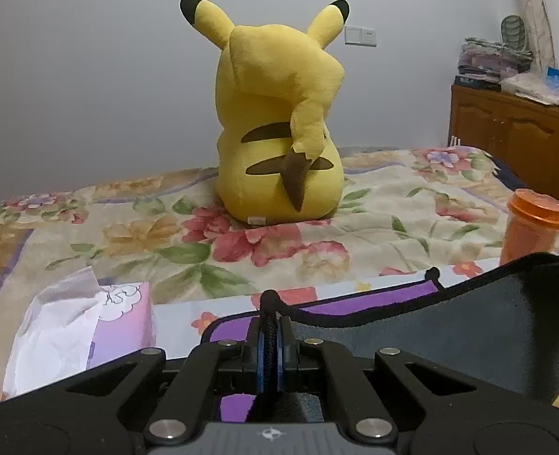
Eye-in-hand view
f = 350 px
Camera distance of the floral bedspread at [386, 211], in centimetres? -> 66.1 centimetres
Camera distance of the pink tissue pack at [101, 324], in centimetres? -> 25.5 centimetres
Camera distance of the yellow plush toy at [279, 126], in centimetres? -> 56.6 centimetres
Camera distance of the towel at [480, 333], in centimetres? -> 19.2 centimetres
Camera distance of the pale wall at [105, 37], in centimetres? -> 119.8 centimetres
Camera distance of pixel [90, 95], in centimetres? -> 128.6 centimetres
